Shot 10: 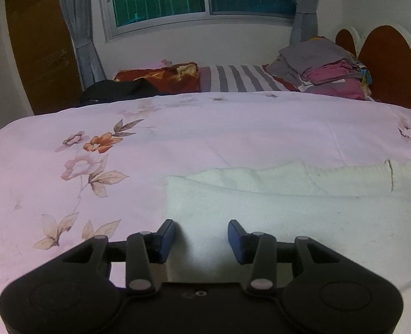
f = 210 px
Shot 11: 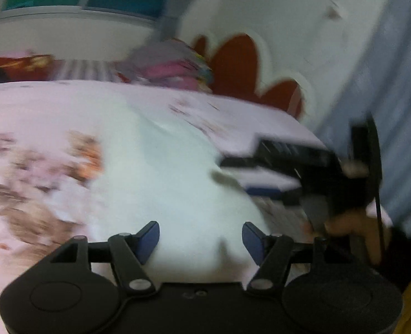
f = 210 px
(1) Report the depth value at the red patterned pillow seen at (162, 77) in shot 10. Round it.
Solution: Roughly 107 centimeters.
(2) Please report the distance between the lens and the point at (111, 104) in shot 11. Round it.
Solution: Depth: 38 centimeters.
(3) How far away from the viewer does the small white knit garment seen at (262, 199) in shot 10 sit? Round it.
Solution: Close to 18 centimeters.
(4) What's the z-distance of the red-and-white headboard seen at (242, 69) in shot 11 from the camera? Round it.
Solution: Around 129 centimeters.
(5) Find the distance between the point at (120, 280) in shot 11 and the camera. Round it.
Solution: Somewhere near 6 centimeters.
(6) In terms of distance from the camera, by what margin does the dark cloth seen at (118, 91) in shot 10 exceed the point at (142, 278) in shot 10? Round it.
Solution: It's 82 centimeters deeper.
